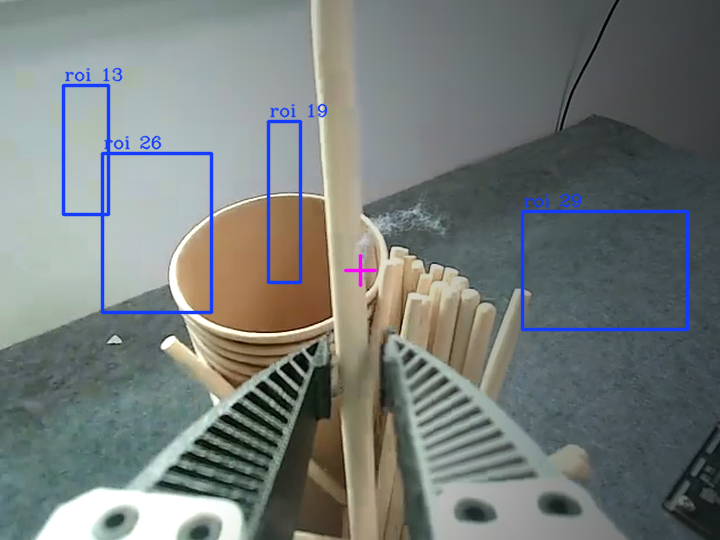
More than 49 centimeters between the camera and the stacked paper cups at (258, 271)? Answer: no
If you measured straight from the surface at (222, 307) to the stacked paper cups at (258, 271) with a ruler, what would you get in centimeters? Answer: 2.2 centimeters
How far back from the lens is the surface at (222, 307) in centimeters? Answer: 21.1 centimeters
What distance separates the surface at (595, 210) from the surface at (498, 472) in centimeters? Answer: 49.5 centimeters
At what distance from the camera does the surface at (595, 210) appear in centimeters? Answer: 52.0 centimeters
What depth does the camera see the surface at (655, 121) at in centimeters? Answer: 78.6 centimeters
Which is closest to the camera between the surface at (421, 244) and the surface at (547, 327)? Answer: the surface at (547, 327)
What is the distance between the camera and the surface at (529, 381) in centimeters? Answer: 35.7 centimeters
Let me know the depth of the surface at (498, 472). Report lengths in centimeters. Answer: 8.3 centimeters
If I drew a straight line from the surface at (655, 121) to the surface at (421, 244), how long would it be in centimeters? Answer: 53.1 centimeters
